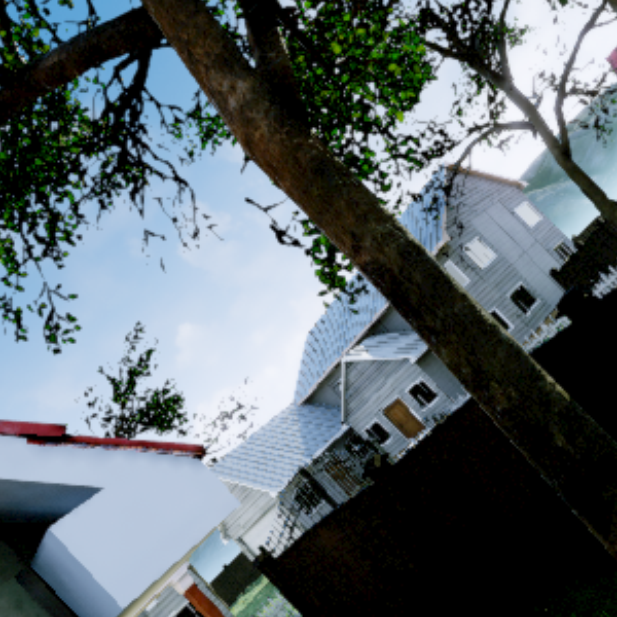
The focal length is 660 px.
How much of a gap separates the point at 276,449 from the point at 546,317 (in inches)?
614

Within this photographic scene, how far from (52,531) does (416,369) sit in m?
29.4

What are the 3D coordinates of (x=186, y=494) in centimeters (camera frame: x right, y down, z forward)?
(-37, 59, 201)

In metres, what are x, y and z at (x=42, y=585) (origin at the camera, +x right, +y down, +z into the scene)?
(-0.79, 0.84, 1.94)

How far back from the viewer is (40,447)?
1907mm

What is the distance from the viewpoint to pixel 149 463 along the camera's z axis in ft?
6.64

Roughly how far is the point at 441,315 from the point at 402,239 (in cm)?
60

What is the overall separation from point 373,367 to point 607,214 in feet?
43.4

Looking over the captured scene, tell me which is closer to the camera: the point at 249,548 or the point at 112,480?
the point at 112,480

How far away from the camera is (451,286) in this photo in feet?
14.6

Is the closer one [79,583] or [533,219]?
[79,583]

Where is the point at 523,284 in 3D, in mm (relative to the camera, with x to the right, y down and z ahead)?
(10537, -967, 31692)

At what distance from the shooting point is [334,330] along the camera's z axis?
39204 mm

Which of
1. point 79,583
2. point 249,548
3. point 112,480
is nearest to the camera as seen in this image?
point 79,583

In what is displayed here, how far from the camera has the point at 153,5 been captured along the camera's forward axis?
5276mm

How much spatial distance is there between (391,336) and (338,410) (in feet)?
22.8

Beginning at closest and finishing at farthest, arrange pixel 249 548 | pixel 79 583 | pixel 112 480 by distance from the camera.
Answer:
pixel 79 583, pixel 112 480, pixel 249 548

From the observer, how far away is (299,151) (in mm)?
4750

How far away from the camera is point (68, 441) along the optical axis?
6.40ft

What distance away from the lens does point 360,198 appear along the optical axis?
4654 millimetres

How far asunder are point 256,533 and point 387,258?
108 feet

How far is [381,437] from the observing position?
110ft
